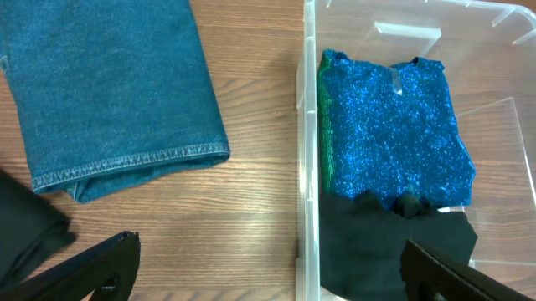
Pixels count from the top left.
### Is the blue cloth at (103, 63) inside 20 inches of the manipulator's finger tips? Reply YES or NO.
YES

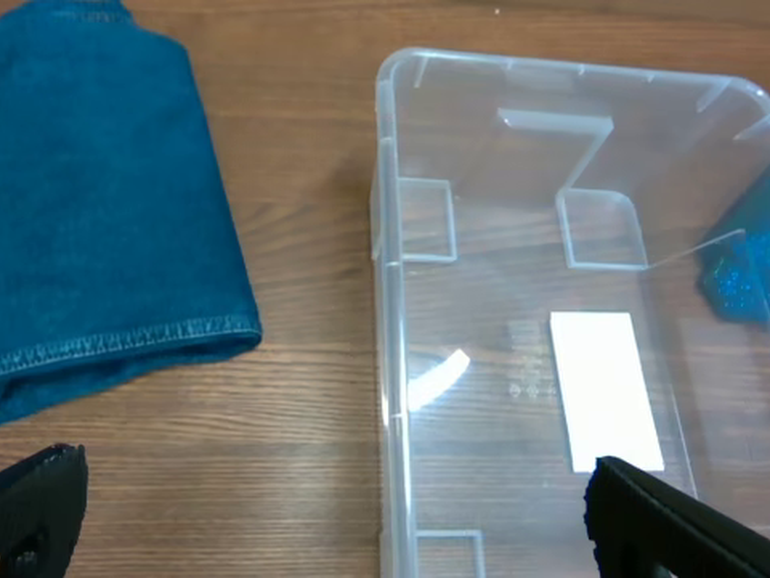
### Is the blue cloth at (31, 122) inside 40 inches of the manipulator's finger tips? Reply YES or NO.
YES

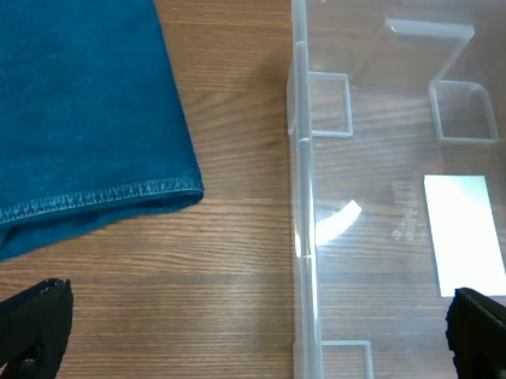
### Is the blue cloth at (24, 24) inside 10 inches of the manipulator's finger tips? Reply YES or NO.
NO

